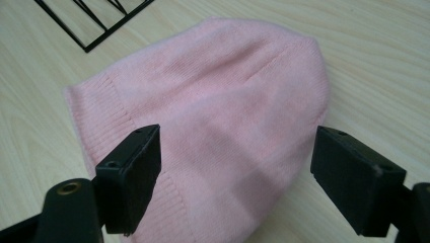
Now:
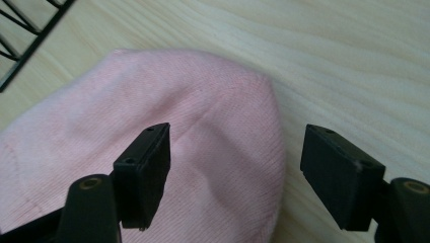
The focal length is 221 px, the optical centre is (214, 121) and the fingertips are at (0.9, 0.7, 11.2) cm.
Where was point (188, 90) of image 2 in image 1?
[264, 42]
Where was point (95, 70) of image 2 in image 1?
[197, 26]
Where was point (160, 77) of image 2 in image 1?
[246, 32]
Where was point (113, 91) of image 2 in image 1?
[211, 38]
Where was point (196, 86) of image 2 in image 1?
[271, 39]
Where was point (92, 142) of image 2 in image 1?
[184, 76]
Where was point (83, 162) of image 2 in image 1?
[172, 91]
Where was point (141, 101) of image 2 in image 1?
[232, 46]
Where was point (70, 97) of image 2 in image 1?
[175, 42]
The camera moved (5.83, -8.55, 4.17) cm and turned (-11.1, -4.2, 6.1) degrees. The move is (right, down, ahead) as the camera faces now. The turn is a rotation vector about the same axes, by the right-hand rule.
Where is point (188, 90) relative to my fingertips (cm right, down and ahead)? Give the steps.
In image 1: (264, 42)
Lens distortion: small
With the camera's turn undone = (264, 42) rotated by (11.1, 4.2, -6.1) degrees = (275, -19)
Parallax in y = -19 − 90 = -109 px
Pixels from centre = -19 − 121 = -140 px
Depth = (focal length × move down − pixels from centre × move ahead) ÷ parallax = (221 × (-8.55) − (-140) × 4.17) ÷ (-109) = (-1889.55 − (-583.8)) ÷ (-109) = -1305.75 ÷ (-109) = 12.0 cm
Right of the camera = (x − centre x) × depth ÷ focal length = (188 − 214) × 12.0 ÷ 221 = -1.4 cm
Down from the camera = (y − centre y) × depth ÷ focal length = (90 − 121) × 12.0 ÷ 221 = -1.7 cm
Offset = (right, down, depth) − fingertips = (-1.4, -1.7, 12.0) − (0.9, 0.7, 11.2) = (-2.3, -2.4, 0.8) cm
Would the fingertips close on that exact spot? no
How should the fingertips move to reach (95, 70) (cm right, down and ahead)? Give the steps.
In image 1: (197, 26)
Lens distortion: small
With the camera's turn undone = (197, 26) rotated by (11.1, 4.2, -6.1) degrees = (199, -28)
Parallax in x = 199 − 95 = 104 px
Pixels from centre = 199 − 214 = -15 px
Depth = (focal length × move right − pixels from centre × move ahead) ÷ parallax = (221 × 5.83 − (-15) × 4.17) ÷ 104 = (1288.43 − (-62.55)) ÷ 104 = 1350.98 ÷ 104 = 13.0 cm
Right of the camera = (x − centre x) × depth ÷ focal length = (95 − 214) × 13.0 ÷ 221 = -7.0 cm
Down from the camera = (y − centre y) × depth ÷ focal length = (70 − 121) × 13.0 ÷ 221 = -3.0 cm
Offset = (right, down, depth) − fingertips = (-7.0, -3.0, 13.0) − (0.9, 0.7, 11.2) = (-7.9, -3.7, 1.8) cm
Would the fingertips close on that exact spot? no
